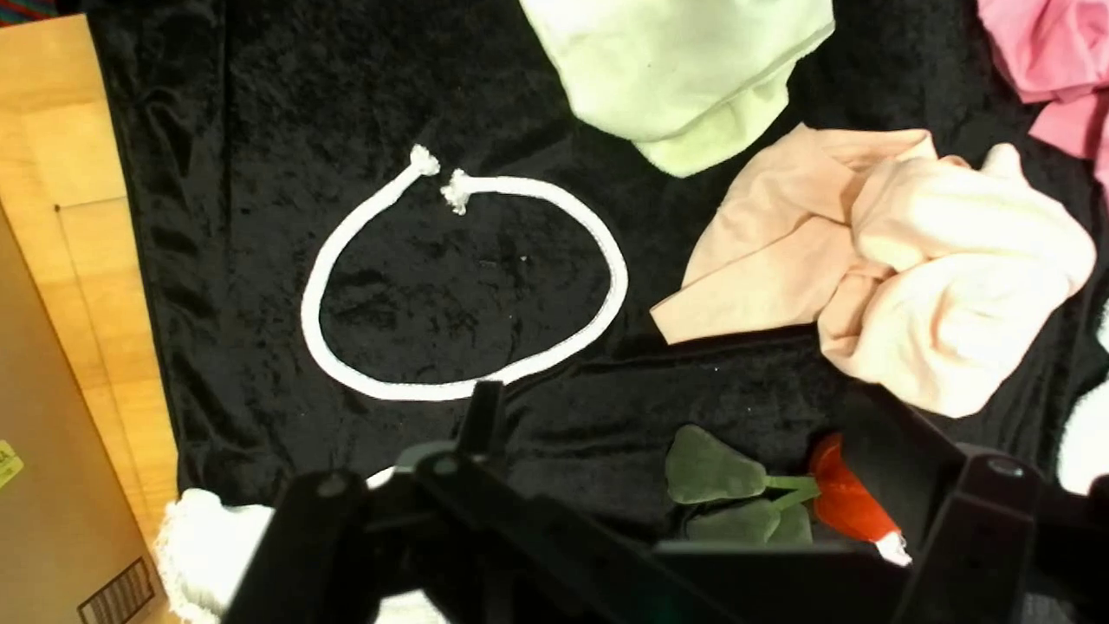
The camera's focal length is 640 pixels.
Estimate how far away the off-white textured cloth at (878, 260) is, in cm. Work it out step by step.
Actual size ≈ 19.4 cm
Edge pixels: (849, 373), (913, 130)
Apparent size = sqrt((913 - 849)^2 + (373 - 130)^2) = 251 px
Depth = focal length * actual size / apparent size = 640 * 19.4 / 251 = 49.5 cm
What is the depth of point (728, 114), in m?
0.48
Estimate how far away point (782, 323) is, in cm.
51.5
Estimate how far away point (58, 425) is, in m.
0.51
